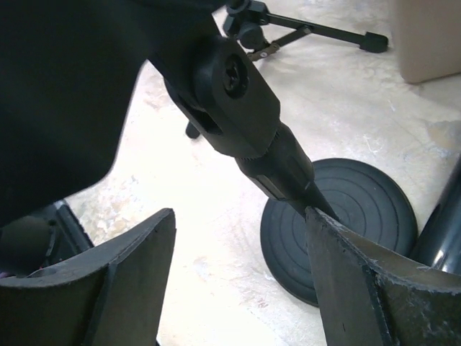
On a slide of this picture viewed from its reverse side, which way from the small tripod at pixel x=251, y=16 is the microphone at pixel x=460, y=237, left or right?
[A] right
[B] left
[B] left
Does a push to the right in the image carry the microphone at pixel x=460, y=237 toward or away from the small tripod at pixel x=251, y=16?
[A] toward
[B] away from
[B] away from
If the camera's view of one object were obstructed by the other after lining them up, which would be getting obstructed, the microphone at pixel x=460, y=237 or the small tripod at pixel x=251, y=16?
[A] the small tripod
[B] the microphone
[A] the small tripod
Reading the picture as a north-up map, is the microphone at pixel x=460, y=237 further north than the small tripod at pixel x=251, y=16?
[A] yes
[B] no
[B] no
